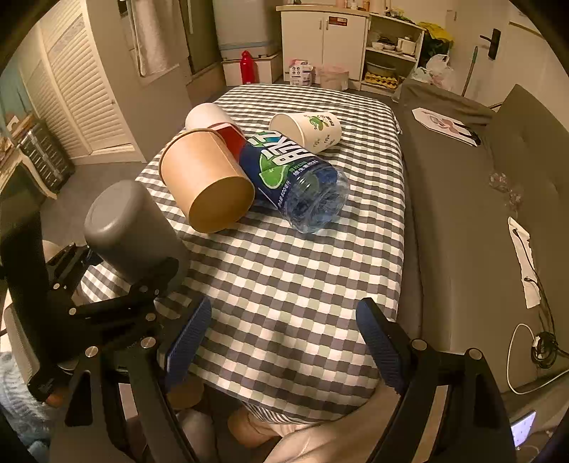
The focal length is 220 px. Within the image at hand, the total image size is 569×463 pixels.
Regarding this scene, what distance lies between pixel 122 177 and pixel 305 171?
1.447m

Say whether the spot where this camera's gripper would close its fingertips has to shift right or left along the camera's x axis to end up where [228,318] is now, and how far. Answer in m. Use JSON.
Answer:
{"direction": "left", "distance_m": 0.051}

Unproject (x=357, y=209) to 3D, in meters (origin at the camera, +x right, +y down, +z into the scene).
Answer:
(0.083, -0.033, 0.238)

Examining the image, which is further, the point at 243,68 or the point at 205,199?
the point at 243,68

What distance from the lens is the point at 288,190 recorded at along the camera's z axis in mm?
186

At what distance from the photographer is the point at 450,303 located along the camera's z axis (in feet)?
1.207

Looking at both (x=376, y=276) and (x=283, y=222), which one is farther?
(x=283, y=222)

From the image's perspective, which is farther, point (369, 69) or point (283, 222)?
point (369, 69)

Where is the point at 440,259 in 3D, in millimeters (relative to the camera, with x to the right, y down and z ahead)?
(384, 51, 441)

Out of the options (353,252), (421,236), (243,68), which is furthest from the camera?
(243,68)

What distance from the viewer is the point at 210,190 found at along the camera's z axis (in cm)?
17.8

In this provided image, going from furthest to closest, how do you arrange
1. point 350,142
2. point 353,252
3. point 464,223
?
point 464,223 → point 350,142 → point 353,252

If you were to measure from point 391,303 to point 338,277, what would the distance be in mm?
58

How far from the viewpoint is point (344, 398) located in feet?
0.465

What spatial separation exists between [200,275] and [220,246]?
0.123ft

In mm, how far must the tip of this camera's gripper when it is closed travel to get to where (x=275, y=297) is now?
66

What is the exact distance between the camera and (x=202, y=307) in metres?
0.098

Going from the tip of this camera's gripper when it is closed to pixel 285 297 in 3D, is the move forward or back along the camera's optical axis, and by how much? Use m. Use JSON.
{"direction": "forward", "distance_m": 0.063}

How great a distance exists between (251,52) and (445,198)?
1.894 meters

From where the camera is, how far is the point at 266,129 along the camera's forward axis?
1.106ft

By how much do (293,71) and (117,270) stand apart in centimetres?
198.4

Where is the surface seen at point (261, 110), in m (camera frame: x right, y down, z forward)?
(-0.045, -0.253, 0.378)

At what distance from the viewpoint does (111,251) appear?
0.387ft

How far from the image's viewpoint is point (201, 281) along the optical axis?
20.2 cm

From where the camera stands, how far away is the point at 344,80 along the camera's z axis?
1.326m

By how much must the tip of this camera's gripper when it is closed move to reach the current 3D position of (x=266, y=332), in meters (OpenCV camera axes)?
(-0.016, 0.043, 0.047)

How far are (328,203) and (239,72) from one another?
2063mm
